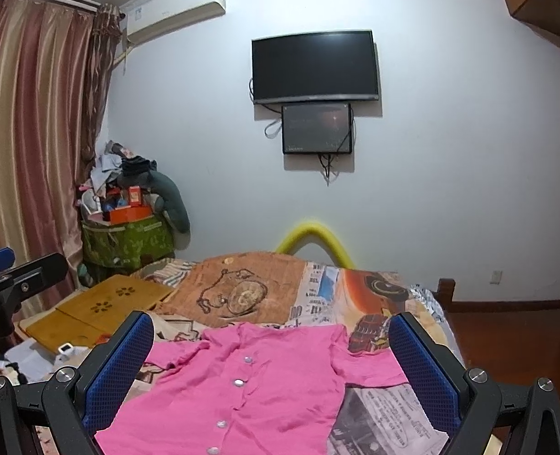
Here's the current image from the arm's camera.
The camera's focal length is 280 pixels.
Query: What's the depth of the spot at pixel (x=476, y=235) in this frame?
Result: 4.6 ft.
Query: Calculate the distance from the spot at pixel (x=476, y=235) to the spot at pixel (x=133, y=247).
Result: 6.9 ft.
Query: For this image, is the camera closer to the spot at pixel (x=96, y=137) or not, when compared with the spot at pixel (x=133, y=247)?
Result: No.
